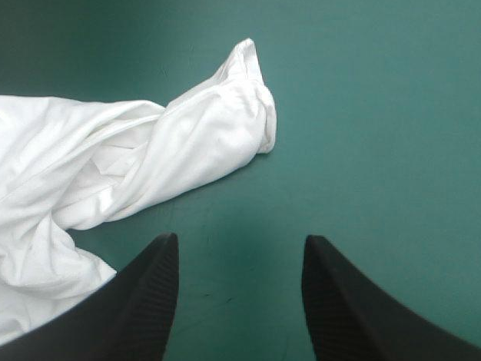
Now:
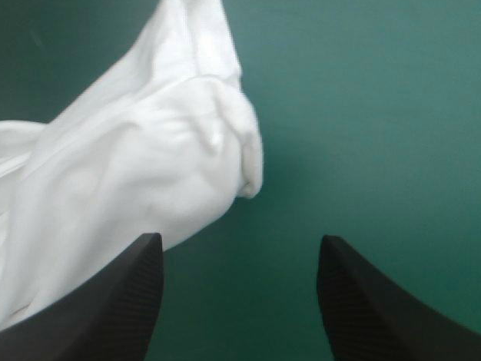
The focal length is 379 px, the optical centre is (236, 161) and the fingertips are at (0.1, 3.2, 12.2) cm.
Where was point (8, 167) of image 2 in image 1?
[146, 118]
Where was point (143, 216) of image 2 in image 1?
[214, 145]
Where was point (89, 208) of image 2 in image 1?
[187, 139]
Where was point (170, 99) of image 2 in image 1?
[234, 87]
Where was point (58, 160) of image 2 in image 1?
[178, 111]
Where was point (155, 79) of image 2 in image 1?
[228, 78]
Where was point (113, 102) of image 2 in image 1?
[208, 87]
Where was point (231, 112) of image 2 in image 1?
[262, 96]
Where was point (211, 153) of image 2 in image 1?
[251, 115]
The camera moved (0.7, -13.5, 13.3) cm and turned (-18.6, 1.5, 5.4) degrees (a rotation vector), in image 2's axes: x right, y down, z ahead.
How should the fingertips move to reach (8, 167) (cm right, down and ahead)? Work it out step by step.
Same point in image 1: (146, 118)
Lens distortion: small
Corrected for the turn = (146, 118) rotated by (18.6, -1.5, -5.4) degrees = (116, -6)
Parallax in y = -6 - 167 = -173 px
Pixels from centre = -6 - 161 = -167 px
Depth = (focal length * move down - pixels from centre * move ahead) / parallax = (379 * (-13.5) - (-167) * 13.3) / (-173) = (-5116.5 - (-2221.1)) / (-173) = -2895.4 / (-173) = 16.7 cm
Right of the camera = (x - centre x) * depth / focal length = (8 - 236) * 16.7 / 379 = -10.0 cm
Down from the camera = (y - centre y) * depth / focal length = (167 - 161) * 16.7 / 379 = 0.3 cm
Offset = (right, down, depth) - fingertips = (-10.0, 0.3, 16.7) - (0.1, 3.2, 12.2) = (-10.1, -2.9, 4.5) cm
Between the fingers? no
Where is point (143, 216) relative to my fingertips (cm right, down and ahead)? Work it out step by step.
Same point in image 1: (214, 145)
Lens distortion: small
Corrected for the turn = (214, 145) rotated by (18.6, -1.5, -5.4) degrees = (194, 18)
Parallax in y = 18 - 216 = -198 px
Pixels from centre = 18 - 161 = -143 px
Depth = (focal length * move down - pixels from centre * move ahead) / parallax = (379 * (-13.5) - (-143) * 13.3) / (-198) = (-5116.5 - (-1901.9)) / (-198) = -3214.6 / (-198) = 16.2 cm
Right of the camera = (x - centre x) * depth / focal length = (143 - 236) * 16.2 / 379 = -4.0 cm
Down from the camera = (y - centre y) * depth / focal length = (216 - 161) * 16.2 / 379 = 2.4 cm
Offset = (right, down, depth) - fingertips = (-4.0, 2.4, 16.2) - (0.1, 3.2, 12.2) = (-4.1, -0.8, 4.0) cm
Between the fingers? no
